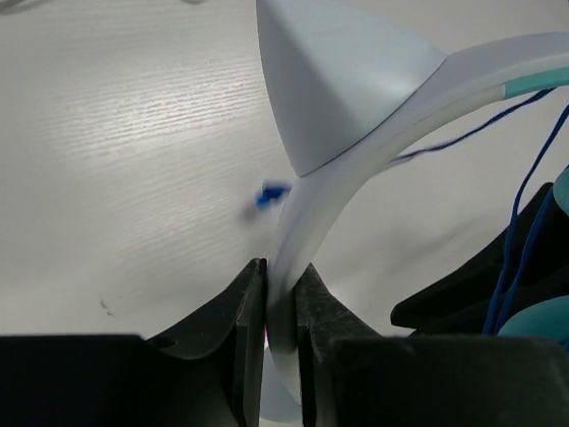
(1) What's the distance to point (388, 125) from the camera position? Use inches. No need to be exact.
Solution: 4 inches
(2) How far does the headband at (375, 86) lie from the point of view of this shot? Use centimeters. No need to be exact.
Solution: 9 centimeters
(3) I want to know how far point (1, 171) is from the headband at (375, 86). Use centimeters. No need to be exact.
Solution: 24 centimeters
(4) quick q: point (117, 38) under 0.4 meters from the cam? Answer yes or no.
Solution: Yes
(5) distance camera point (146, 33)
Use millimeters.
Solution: 287 millimeters
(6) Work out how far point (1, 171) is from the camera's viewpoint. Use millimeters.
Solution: 242 millimeters
